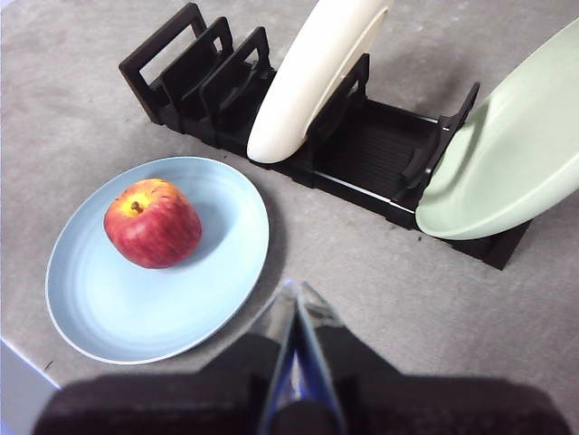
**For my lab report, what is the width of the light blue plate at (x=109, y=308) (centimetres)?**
19.8 centimetres

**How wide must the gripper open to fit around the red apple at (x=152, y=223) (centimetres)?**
7.3 centimetres

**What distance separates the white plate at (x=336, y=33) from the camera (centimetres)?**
24.5 centimetres

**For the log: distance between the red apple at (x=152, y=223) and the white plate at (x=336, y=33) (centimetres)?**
19.0 centimetres

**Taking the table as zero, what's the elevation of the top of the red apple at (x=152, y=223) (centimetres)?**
7.0 centimetres

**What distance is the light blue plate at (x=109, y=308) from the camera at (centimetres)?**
35.0 centimetres

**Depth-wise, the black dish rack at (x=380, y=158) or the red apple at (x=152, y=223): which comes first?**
The red apple

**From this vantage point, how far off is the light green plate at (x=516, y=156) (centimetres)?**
30.6 centimetres

